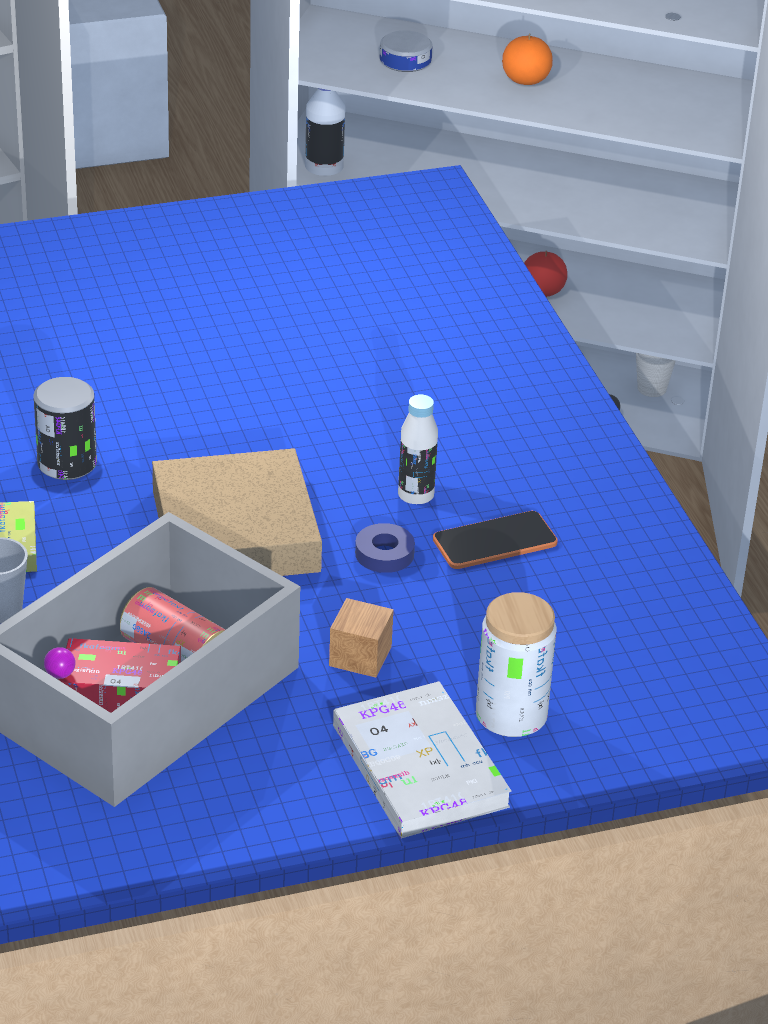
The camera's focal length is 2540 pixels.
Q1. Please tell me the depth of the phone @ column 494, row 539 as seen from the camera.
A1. Roughly 3.08 metres.

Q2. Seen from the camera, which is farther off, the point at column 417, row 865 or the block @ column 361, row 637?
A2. My answer is the point at column 417, row 865.

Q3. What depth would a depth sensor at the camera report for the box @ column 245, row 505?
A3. That's 3.05 metres.

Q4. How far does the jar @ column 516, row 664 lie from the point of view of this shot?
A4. Roughly 2.75 metres.

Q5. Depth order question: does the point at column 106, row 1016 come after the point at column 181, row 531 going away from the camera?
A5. nope

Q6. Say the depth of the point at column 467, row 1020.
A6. The depth is 2.66 metres.

